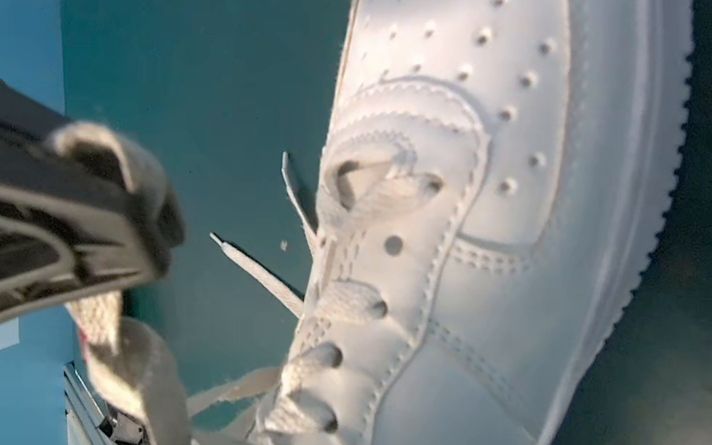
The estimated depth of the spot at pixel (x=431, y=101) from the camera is 4.3 inches.
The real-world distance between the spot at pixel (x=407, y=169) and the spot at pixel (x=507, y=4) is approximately 1.4 inches.
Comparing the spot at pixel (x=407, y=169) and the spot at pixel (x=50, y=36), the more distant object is the spot at pixel (x=50, y=36).
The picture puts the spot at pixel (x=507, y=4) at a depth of 4.1 inches.
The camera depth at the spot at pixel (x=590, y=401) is 5.9 inches.
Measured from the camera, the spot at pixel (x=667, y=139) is 4.9 inches away.
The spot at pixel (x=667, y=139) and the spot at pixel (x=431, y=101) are 2.2 inches apart.
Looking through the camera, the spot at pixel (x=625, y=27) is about 4.3 inches away.
